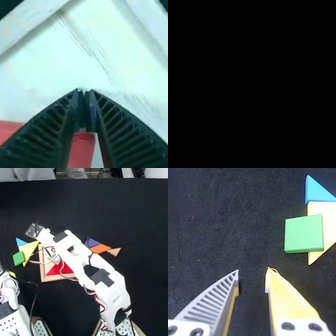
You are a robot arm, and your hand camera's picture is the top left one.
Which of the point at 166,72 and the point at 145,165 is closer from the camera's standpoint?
the point at 145,165

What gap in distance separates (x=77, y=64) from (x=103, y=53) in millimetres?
13

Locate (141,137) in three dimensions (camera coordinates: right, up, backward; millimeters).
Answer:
(21, -19, -98)

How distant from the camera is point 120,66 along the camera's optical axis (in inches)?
4.92

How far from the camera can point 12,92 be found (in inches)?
5.09

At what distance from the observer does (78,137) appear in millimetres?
135

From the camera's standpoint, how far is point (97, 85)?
129mm

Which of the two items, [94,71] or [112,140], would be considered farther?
[94,71]

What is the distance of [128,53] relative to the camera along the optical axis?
4.81 inches

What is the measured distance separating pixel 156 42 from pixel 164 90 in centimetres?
2.5

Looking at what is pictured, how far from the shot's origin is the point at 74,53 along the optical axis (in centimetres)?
12.2

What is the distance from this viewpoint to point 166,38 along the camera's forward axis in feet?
0.388

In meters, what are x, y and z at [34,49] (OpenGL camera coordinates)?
(-0.022, 0.015, -0.121)

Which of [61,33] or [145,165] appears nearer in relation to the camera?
[145,165]

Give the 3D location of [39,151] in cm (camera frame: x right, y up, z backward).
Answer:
(-1.5, -2.3, -9.5)

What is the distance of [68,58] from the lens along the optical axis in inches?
4.85

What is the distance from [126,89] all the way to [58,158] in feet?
0.165

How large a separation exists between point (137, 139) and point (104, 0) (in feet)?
0.193

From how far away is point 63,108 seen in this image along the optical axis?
115 mm

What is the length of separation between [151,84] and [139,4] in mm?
39
